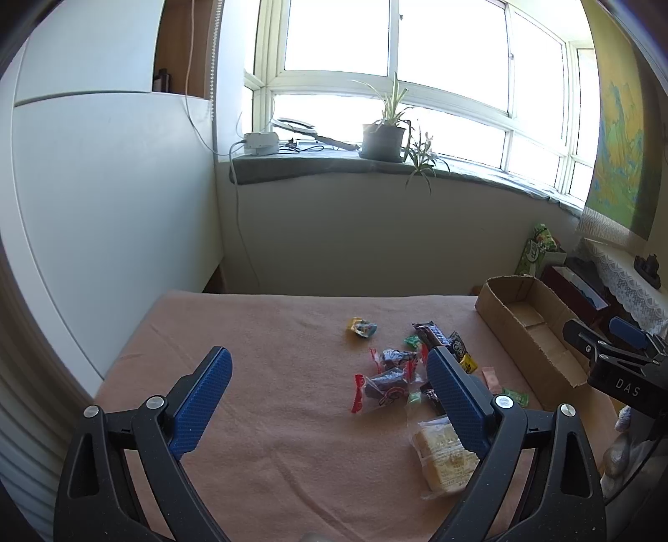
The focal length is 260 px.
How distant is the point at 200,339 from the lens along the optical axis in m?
0.346

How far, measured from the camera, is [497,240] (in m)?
0.840

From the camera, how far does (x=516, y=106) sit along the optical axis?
1135 millimetres

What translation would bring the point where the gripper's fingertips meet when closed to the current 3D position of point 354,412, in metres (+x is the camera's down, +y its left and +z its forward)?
(0.122, -0.029, 0.137)

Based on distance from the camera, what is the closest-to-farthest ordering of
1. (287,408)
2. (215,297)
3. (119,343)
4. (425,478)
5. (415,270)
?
(425,478), (287,408), (119,343), (215,297), (415,270)

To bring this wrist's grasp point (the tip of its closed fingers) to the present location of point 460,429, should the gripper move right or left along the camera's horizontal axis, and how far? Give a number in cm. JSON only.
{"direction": "right", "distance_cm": 4.6}

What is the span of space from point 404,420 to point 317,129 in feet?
4.188

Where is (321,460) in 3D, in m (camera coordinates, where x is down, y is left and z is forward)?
(0.186, 0.008, 0.213)

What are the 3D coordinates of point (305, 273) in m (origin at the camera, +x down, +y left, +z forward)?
(-0.013, 0.081, 0.870)

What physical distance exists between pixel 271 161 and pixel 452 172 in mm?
563

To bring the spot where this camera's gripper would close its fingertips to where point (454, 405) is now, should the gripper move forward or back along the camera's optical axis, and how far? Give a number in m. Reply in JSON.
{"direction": "back", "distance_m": 0.054}

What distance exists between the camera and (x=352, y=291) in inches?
36.17

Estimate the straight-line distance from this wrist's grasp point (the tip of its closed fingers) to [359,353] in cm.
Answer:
23.1

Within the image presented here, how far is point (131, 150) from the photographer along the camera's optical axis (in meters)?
0.299

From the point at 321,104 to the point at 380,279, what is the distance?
1056 millimetres

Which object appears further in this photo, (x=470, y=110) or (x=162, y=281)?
(x=470, y=110)

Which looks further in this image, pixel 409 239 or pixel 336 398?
pixel 409 239

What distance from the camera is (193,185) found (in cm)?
55.9

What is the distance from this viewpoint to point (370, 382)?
0.260 metres

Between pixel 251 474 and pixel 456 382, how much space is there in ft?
0.754

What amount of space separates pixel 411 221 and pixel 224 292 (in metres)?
0.707

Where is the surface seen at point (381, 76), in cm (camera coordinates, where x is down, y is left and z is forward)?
(-114.9, -29.7, 111.5)

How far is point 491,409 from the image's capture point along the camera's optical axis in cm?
6.2

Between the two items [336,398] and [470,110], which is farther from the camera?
[470,110]

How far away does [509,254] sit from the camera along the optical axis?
0.875 m

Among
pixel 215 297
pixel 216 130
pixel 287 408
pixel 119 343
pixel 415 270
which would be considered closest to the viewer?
pixel 287 408

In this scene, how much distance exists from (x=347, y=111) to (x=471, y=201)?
919 mm
